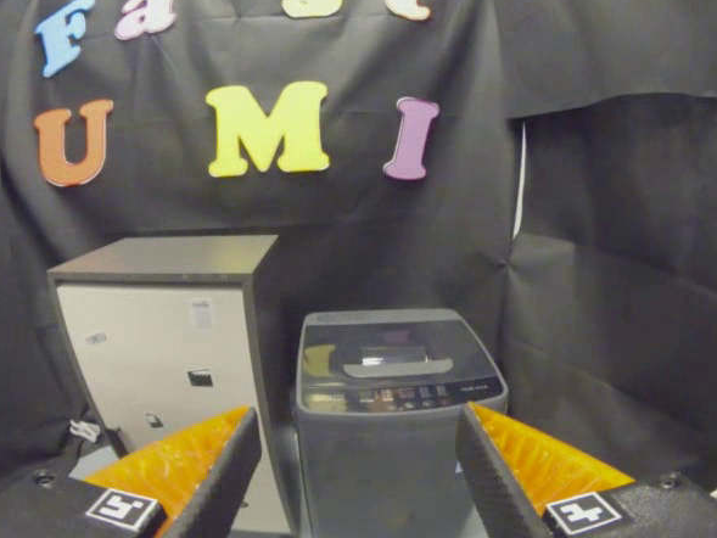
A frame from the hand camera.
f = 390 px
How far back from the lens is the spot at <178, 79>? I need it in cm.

94.1

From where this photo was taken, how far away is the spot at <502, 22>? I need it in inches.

38.7

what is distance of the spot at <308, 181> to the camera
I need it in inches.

43.6

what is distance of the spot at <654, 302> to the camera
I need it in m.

0.672

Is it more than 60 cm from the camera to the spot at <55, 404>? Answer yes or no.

yes

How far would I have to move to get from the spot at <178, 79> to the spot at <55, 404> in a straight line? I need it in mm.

1396

